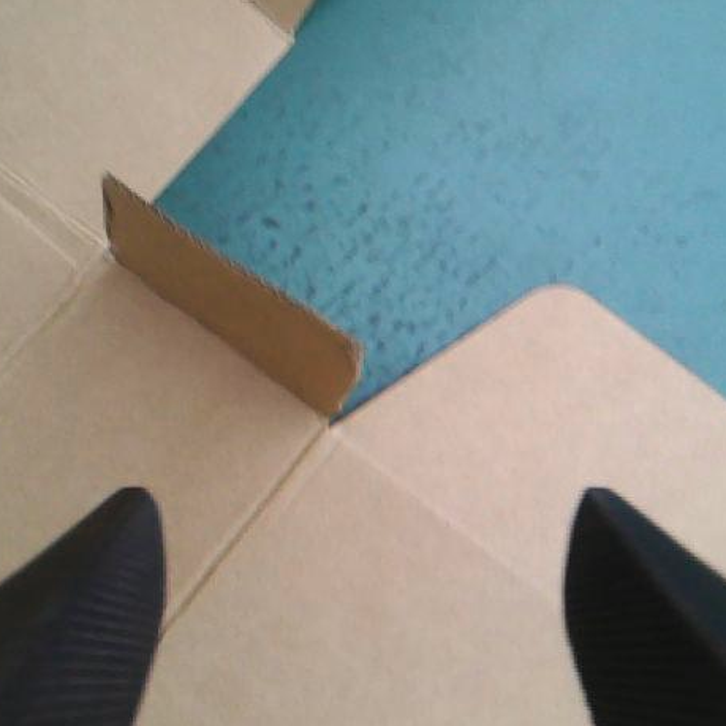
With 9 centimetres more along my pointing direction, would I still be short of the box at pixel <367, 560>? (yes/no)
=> yes
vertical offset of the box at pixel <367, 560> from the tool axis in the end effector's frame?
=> 10.0 centimetres down
